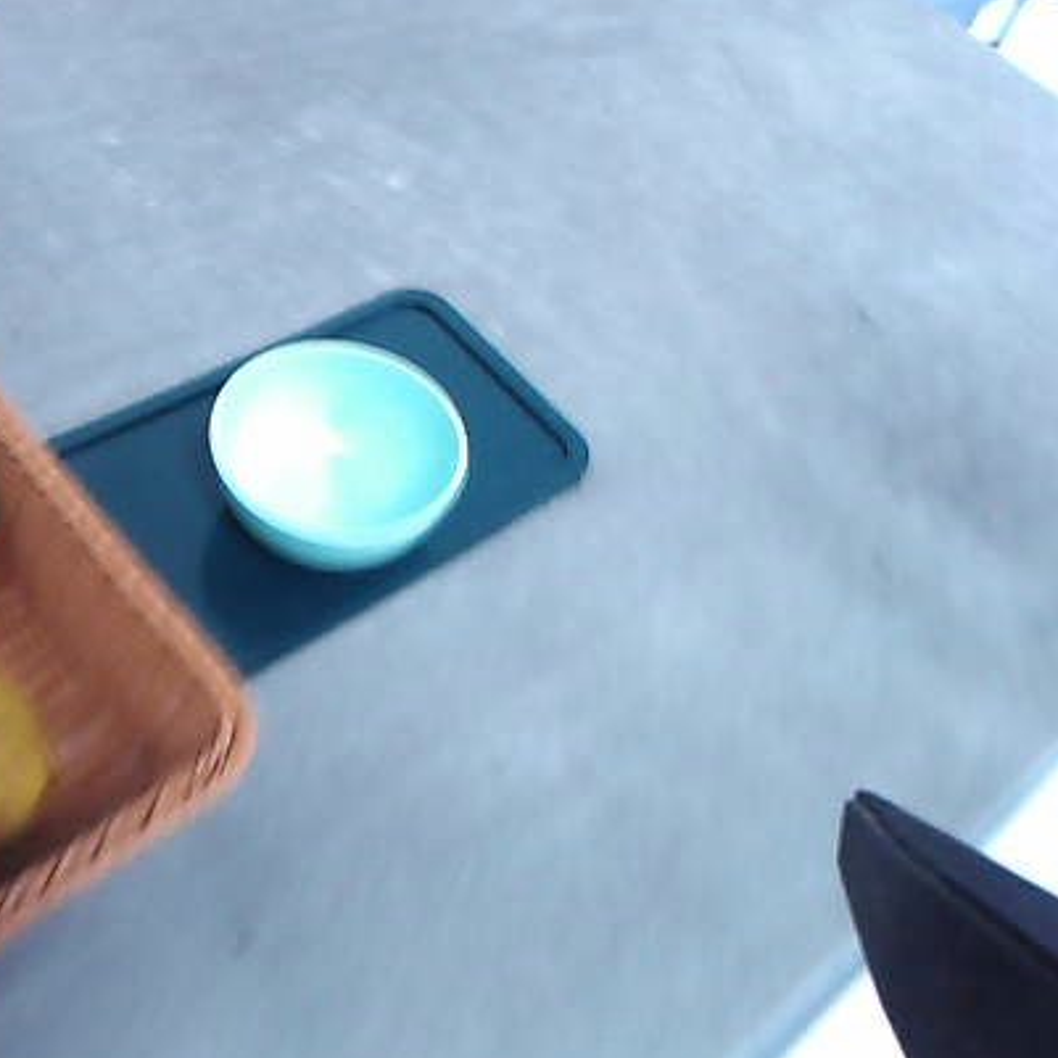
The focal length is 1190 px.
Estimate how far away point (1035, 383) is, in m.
0.76
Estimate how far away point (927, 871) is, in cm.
10.3
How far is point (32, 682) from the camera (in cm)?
51.7
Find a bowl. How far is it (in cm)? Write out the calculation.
Pixel: (336, 439)
Opposite edges: (247, 362), (422, 537)
Size in pixels = sqrt((422 - 247)**2 + (537 - 362)**2) = 247 px
Actual size ~ 12.2 cm
Distance from the camera = focal length * actual size / size in pixels = 1190 * 12.2 / 247 = 58.8 cm
